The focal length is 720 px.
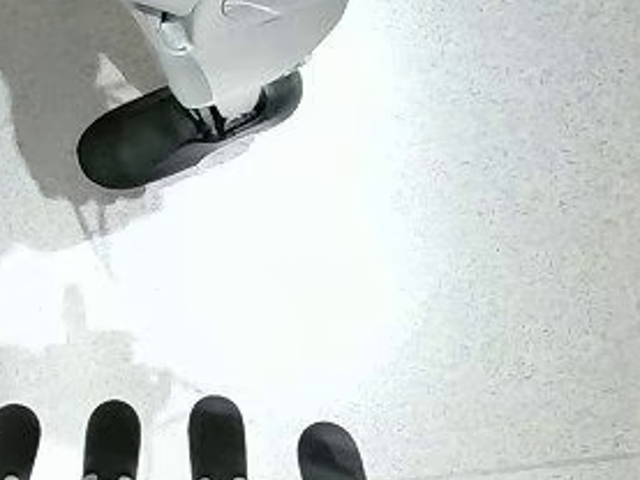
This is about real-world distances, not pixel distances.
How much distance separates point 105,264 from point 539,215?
0.348 meters

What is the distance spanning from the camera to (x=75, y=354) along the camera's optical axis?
55.7 centimetres

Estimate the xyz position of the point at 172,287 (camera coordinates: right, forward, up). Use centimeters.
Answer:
(-11.8, 57.8, -3.9)

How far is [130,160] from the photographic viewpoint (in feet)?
1.790

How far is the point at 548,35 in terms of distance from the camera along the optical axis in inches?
25.49

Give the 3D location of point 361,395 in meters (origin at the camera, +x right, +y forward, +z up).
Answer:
(0.032, 0.612, -0.128)

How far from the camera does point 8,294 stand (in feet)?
1.789

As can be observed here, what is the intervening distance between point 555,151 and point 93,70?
1.220 feet

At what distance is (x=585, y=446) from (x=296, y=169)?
322mm

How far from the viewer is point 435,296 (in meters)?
0.627

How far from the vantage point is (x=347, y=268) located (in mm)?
610

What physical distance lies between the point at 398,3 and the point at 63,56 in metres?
0.267

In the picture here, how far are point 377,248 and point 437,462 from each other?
0.598 ft

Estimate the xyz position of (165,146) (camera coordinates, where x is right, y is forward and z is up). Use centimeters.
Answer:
(-11.7, 54.7, 7.2)

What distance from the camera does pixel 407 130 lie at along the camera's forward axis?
62.1 centimetres

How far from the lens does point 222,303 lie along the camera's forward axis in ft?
1.925

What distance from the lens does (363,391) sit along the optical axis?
613mm

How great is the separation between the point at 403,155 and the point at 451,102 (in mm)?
55
